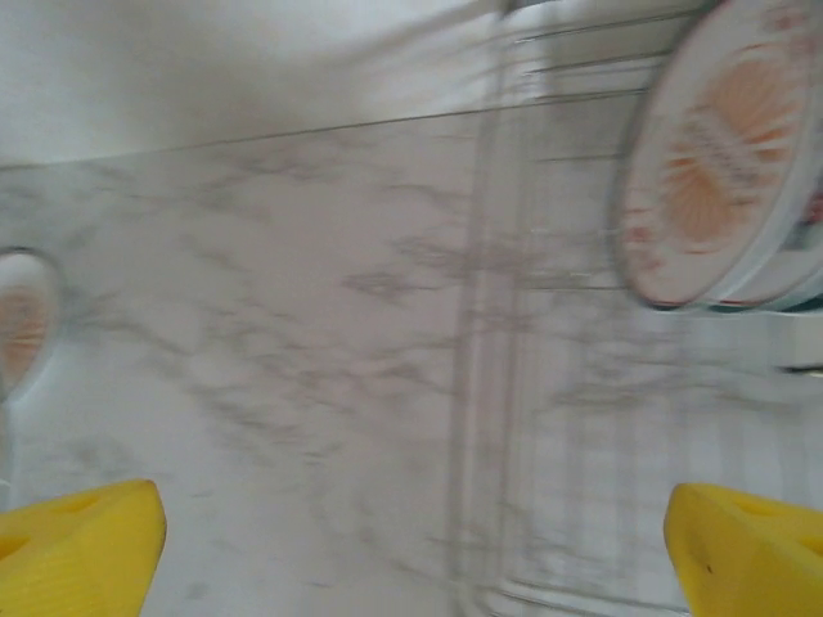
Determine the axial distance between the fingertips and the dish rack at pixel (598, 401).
roughly 8.9in
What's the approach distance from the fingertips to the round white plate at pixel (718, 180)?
roughly 8.5in
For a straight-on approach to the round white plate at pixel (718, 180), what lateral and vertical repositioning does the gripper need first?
right: 6.6in and up: 0.9in
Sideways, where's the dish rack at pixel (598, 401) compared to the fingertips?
right: 5.0in
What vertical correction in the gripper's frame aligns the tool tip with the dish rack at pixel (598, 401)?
down: 5.2in
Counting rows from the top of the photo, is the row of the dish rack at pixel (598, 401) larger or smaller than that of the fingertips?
smaller
